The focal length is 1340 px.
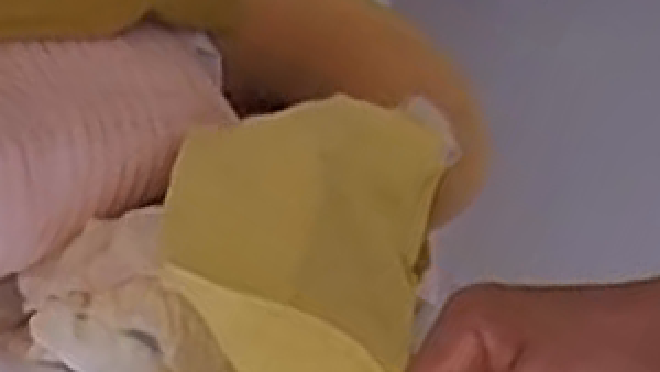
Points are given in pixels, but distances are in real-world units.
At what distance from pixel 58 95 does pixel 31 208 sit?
69mm

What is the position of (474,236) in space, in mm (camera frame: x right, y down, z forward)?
(240, 85, 2276)

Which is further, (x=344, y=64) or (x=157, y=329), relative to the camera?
(x=344, y=64)

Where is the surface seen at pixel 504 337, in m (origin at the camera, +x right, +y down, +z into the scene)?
(0.053, 0.046, 0.413)

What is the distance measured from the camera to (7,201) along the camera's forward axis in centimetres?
67.1

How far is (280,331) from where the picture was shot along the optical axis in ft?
1.863

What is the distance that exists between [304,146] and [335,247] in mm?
54

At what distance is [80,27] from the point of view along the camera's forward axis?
0.779 metres

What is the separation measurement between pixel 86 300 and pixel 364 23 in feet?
1.004

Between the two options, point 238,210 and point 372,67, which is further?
point 372,67

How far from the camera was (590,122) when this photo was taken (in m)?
2.143

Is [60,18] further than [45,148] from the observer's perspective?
Yes

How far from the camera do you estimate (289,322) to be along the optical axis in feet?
1.852

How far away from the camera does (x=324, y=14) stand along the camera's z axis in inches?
33.86

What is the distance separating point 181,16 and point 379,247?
0.692 ft

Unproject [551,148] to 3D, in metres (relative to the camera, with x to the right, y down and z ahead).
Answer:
(0.345, -0.058, 2.158)

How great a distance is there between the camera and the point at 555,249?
2321 mm

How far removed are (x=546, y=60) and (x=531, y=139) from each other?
0.531 ft

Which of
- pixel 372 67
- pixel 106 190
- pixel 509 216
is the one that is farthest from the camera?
pixel 509 216

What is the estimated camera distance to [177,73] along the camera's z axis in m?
0.791

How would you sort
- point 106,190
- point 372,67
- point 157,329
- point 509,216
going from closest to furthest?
point 157,329
point 106,190
point 372,67
point 509,216

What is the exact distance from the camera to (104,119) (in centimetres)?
72.4

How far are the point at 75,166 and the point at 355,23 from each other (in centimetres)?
23.9
